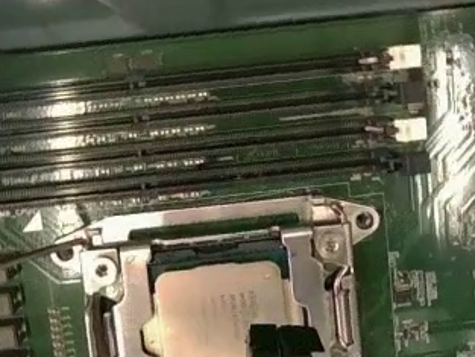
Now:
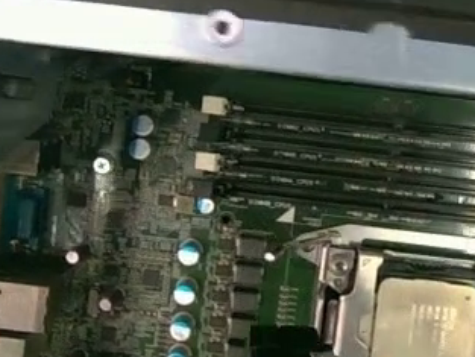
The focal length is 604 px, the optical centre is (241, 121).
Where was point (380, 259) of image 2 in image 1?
[146, 252]
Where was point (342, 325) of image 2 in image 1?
[122, 341]
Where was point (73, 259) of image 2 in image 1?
out of view
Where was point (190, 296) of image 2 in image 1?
out of view
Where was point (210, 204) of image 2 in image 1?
out of view
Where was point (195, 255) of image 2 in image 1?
out of view
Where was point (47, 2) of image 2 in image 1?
out of view
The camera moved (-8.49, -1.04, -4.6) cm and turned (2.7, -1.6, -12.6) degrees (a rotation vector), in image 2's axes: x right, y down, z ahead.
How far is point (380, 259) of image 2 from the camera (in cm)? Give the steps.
Match in image 1: (146, 252)
Lens distortion: small
With the camera's turn undone = (146, 252) rotated by (-2.7, 1.6, 12.6) degrees = (133, 259)
Parallax in x = 133 - 380 = -247 px
Pixels from centre = 133 - 241 = -108 px
Depth = (focal length * move right - pixels from centre * move ahead) / parallax = (604 * (-8.49) - (-108) * (-4.6)) / (-247) = (-5127.96 - 496.8) / (-247) = -5624.76 / (-247) = 22.8 cm
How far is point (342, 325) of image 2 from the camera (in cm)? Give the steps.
Match in image 1: (122, 341)
Lens distortion: small
With the camera's turn undone = (122, 341) rotated by (-2.7, 1.6, 12.6) degrees = (89, 342)
Parallax in x = 89 - 342 = -253 px
Pixels from centre = 89 - 241 = -152 px
Depth = (focal length * move right - pixels from centre * move ahead) / parallax = (604 * (-8.49) - (-152) * (-4.6)) / (-253) = (-5127.96 - 699.2) / (-253) = -5827.16 / (-253) = 23.0 cm
